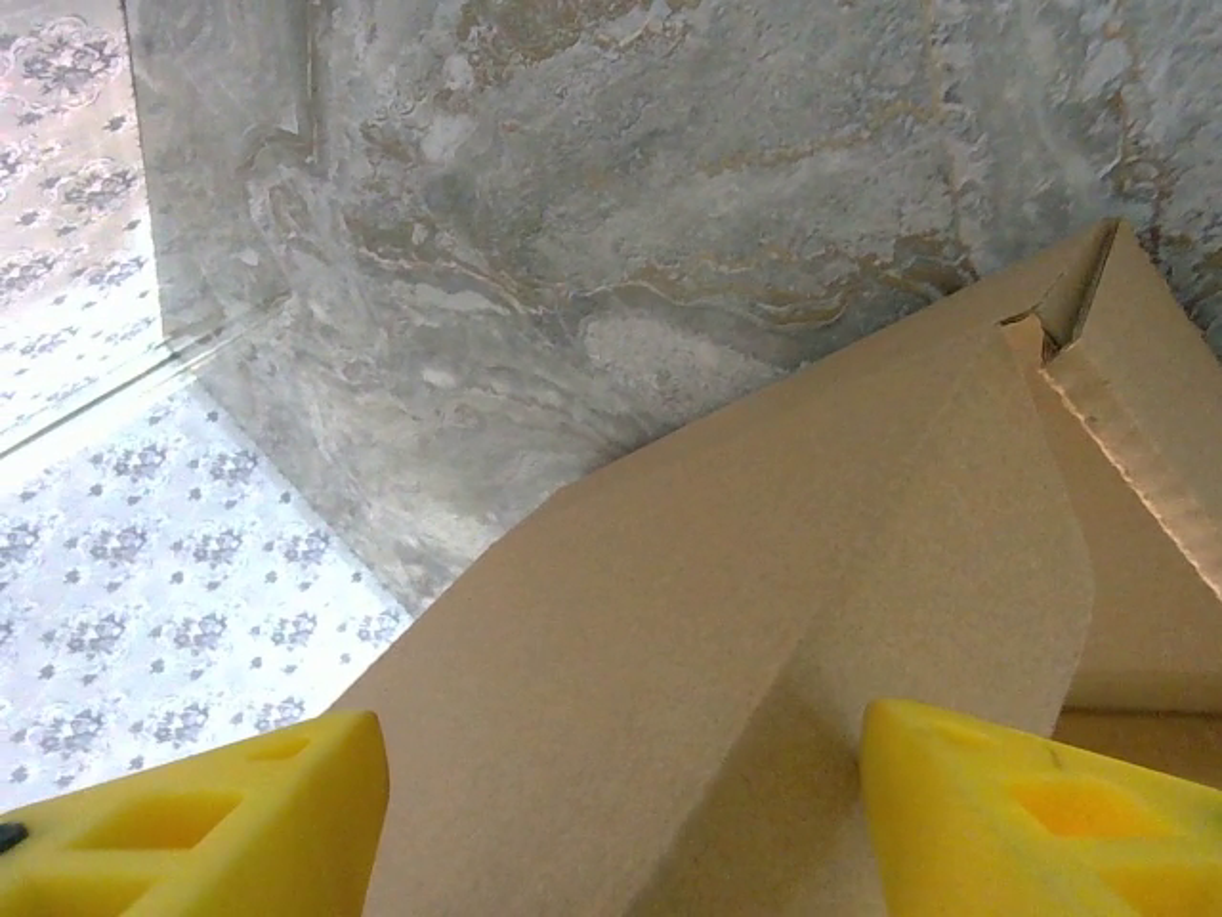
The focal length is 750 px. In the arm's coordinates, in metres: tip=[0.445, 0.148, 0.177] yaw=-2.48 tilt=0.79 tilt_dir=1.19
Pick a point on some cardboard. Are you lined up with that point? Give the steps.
Cardboard: at (736, 583)
Going straight down, the gripper lands at: (879, 439)
Offset right in the picture ~ -0.008 m
Offset up in the picture ~ -0.017 m
Picture right, in the arm's axes = (cos(yaw), sin(yaw)) = (cos(-2.48), sin(-2.48)) = (-0.789, -0.614)
Picture up, in the arm's axes = (-sin(yaw), cos(yaw)) = (0.614, -0.789)
Move = offset right * picture right + offset up * picture up = -0.008 * (-0.789, -0.614) + (-0.017) * (0.614, -0.789) = (-0.004, 0.018) m
New position = tip + move = (0.445, 0.148) + (-0.004, 0.018) = (0.441, 0.166) m
Distance to move = sqrt((-0.004)**2 + 0.018**2) = 0.018 m
Lined up (within 0.02 m)? 0.018 < 0.02, so yes
